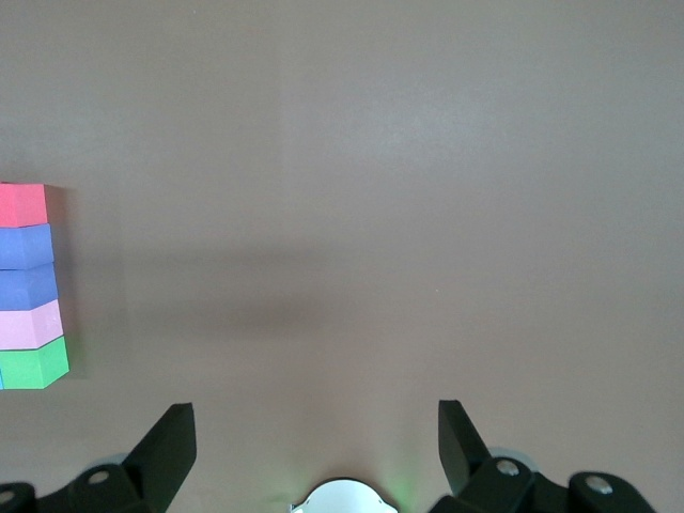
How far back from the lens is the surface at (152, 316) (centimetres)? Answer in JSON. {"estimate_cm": 65.9}
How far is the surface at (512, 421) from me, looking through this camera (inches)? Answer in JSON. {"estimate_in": 27.3}
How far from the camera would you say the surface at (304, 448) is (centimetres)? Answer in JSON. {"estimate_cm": 70.3}
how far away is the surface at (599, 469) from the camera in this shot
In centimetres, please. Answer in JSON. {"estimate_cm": 71.1}
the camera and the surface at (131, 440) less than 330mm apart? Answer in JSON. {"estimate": false}
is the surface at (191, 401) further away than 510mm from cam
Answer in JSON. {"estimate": true}
